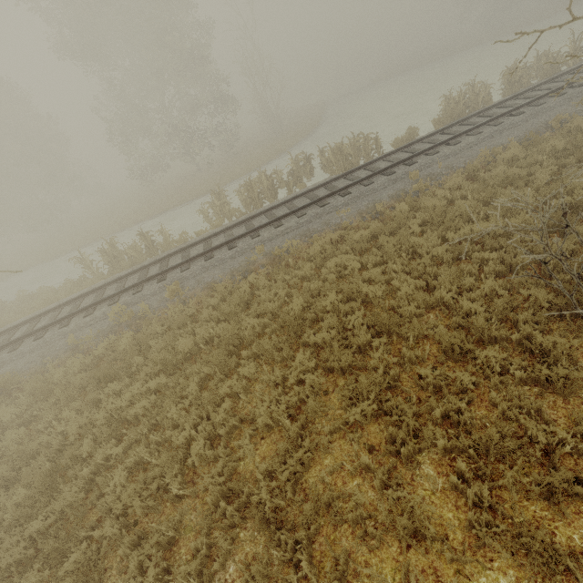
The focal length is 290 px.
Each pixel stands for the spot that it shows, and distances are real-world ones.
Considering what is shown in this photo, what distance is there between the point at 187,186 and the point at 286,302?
24767mm

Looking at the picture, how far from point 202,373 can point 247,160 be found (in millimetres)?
23858

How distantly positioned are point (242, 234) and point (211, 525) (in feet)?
30.3

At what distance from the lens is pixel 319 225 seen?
417 inches

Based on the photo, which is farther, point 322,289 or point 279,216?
point 279,216

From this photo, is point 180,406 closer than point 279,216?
Yes

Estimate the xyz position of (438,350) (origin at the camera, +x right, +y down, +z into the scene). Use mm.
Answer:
(2811, 1123, 5570)

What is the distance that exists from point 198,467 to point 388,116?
28.2 meters

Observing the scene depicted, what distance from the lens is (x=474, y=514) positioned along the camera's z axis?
3678 mm

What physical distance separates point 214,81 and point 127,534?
32.0 m

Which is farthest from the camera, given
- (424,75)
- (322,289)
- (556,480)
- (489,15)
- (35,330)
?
(489,15)

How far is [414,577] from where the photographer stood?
3.43 metres

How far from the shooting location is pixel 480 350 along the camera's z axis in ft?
16.8

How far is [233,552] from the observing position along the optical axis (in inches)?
166

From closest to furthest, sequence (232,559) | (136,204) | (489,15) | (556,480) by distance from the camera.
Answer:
(556,480) < (232,559) < (136,204) < (489,15)

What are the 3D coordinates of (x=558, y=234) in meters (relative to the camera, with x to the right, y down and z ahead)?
(6.37, -1.36, 6.94)

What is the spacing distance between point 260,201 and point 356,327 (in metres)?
11.1

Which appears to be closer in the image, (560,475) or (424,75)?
(560,475)

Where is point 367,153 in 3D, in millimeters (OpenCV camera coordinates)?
(4040, -7331, 15484)

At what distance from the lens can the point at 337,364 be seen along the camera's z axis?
18.9ft

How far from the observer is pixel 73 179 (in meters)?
32.8

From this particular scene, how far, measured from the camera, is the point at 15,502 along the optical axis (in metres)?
5.56
